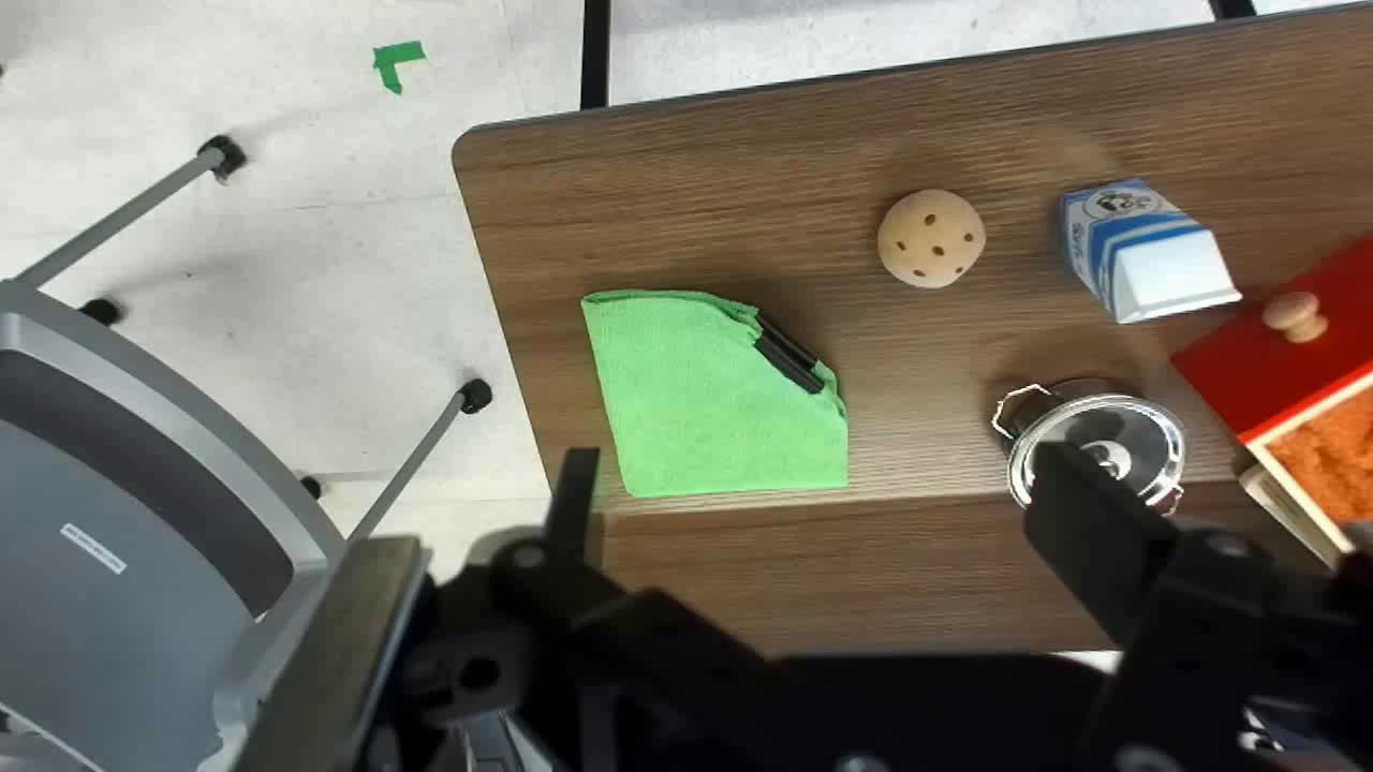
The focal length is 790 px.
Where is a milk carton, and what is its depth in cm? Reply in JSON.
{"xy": [1142, 249], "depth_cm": 34.3}
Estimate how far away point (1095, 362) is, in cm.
47.2
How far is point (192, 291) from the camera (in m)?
1.311
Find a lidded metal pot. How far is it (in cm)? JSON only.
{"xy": [1116, 445], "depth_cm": 47.0}
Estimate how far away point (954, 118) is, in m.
0.404
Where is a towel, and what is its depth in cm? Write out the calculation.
Pixel: (708, 412)
Endpoints: (603, 396), (837, 384)
Size in pixels = sqrt((837 - 603)^2 + (396 - 384)^2) = 234 px
True size: about 14.7 cm
Distance = focal length * true size / size in pixels = 790 * 14.7 / 234 = 49.6 cm
